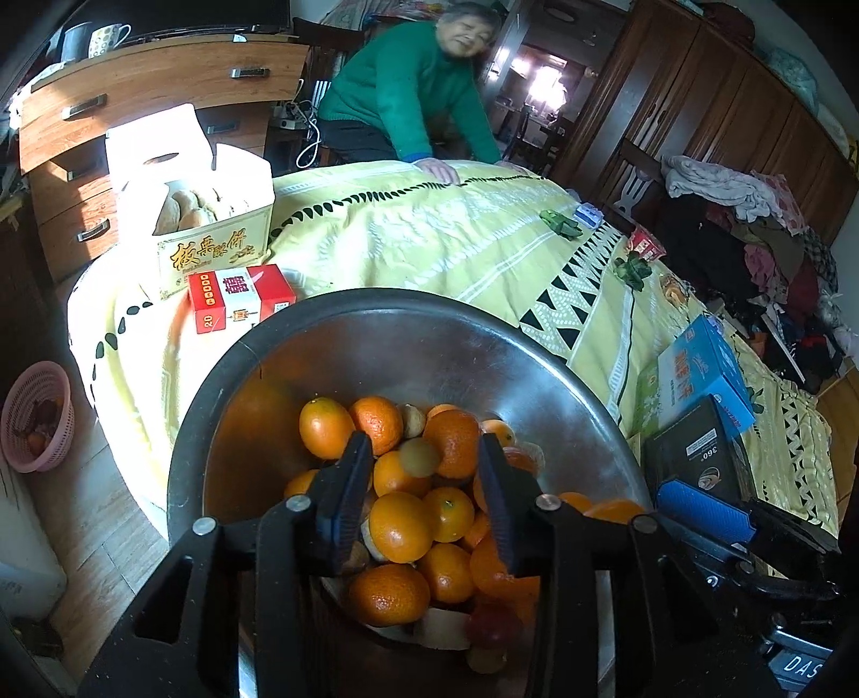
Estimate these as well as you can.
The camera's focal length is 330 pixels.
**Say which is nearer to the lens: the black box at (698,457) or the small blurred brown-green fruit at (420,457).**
the small blurred brown-green fruit

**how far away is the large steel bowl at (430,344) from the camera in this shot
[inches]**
9.3 inches

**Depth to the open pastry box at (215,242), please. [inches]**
9.2 inches

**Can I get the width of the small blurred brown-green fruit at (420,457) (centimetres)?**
2.0 centimetres

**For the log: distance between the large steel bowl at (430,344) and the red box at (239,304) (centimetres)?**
14.8 centimetres

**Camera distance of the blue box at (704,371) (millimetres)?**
270 millimetres

